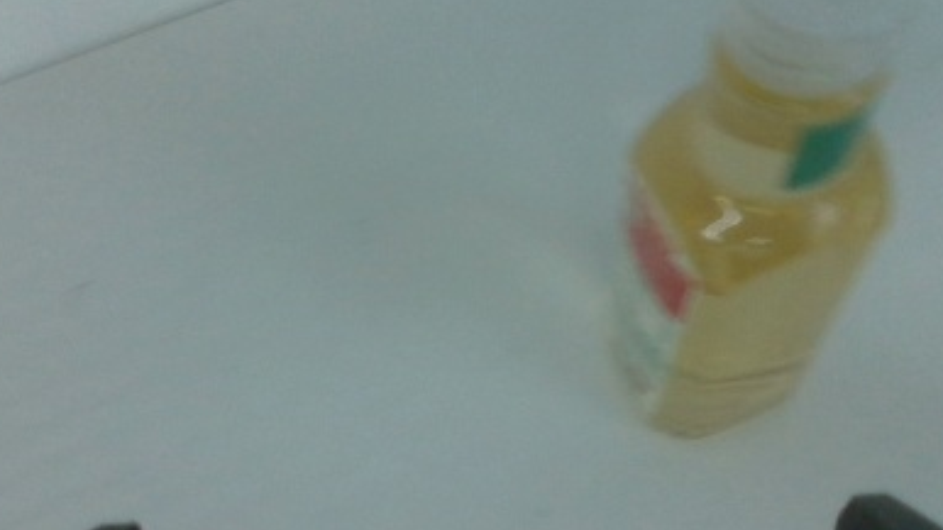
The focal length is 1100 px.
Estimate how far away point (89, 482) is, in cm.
39.5
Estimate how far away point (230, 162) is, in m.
0.463
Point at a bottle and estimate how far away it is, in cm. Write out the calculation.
Pixel: (756, 218)
Edge pixels: (631, 162), (887, 187)
Size in the image = √((887 − 631)² + (187 − 162)²) = 257 px
Actual size ≈ 6.5 cm
Depth = focal length × actual size ÷ size in the image = 1100 × 6.5 ÷ 257 = 27.8 cm
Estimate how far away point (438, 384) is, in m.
0.406
